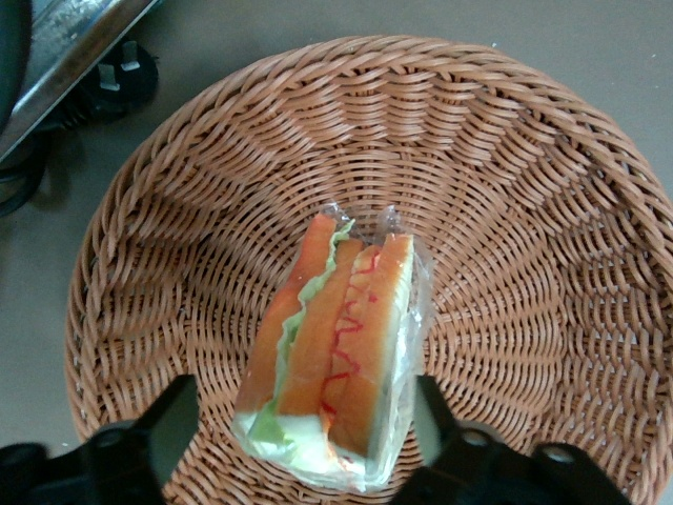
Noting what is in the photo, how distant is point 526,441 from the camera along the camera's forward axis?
23.4cm

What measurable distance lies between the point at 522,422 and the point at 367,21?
0.788ft

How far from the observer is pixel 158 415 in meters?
0.122

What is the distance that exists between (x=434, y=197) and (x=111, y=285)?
165 millimetres

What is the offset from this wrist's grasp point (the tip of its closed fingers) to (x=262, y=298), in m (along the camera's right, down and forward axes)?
(-0.030, -0.030, 0.061)

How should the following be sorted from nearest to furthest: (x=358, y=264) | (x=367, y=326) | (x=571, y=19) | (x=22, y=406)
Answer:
(x=367, y=326)
(x=358, y=264)
(x=571, y=19)
(x=22, y=406)

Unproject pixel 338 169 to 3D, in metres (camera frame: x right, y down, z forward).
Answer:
(-0.001, -0.047, 0.216)

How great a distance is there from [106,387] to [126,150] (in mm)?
127

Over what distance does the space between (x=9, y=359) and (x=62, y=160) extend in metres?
0.124

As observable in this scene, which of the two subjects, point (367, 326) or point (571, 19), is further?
point (571, 19)

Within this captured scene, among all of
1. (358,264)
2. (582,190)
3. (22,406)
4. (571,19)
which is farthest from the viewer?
(22,406)

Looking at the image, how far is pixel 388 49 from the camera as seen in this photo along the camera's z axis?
17.0 cm

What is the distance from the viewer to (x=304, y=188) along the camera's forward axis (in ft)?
0.718

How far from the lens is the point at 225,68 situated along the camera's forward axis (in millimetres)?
221

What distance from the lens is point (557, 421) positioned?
0.229 metres

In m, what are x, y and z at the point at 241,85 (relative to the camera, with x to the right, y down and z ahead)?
(-0.041, -0.072, 0.171)

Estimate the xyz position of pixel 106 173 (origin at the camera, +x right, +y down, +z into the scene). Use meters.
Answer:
(-0.131, -0.048, 0.229)

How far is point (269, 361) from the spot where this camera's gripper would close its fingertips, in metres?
0.044

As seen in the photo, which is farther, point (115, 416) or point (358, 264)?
point (115, 416)

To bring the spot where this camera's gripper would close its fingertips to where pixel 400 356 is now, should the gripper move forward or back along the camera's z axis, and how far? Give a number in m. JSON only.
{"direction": "back", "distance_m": 0.021}

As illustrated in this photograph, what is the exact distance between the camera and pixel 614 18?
0.723 feet

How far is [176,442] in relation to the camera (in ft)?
0.430

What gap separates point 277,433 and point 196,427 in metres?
0.056

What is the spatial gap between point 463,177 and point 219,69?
0.144 meters

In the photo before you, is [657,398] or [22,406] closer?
[657,398]

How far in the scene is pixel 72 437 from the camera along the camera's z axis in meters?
0.250

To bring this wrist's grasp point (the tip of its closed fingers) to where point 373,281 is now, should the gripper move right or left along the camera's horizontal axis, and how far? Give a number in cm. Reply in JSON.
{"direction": "right", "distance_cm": 2.6}
